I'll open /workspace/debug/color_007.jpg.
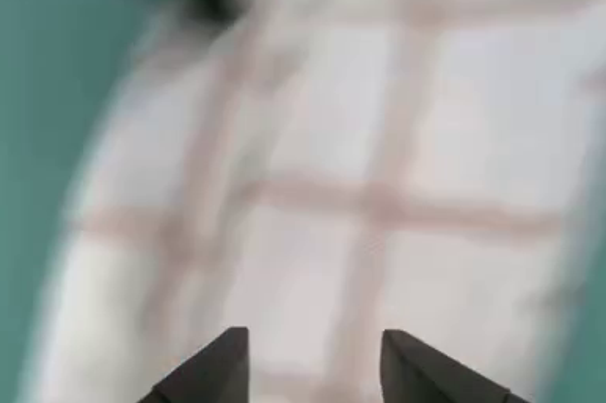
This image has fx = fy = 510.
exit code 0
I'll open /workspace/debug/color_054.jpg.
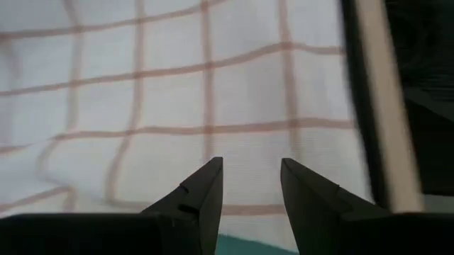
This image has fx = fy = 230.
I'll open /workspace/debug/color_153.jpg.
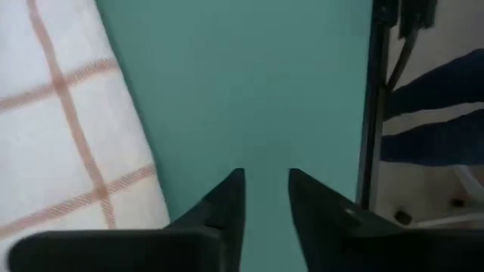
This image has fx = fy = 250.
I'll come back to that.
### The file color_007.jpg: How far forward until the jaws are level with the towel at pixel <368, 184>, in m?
That'd be 0.082 metres.

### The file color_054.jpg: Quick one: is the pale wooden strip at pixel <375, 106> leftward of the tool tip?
no

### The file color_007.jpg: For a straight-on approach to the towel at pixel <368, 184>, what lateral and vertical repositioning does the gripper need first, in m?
Adjust 0.027 metres right and 0.019 metres up.

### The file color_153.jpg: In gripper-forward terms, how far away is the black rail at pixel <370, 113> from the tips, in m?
0.070 metres along the approach axis.

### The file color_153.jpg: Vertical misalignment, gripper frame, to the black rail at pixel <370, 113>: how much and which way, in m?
0.014 metres up.

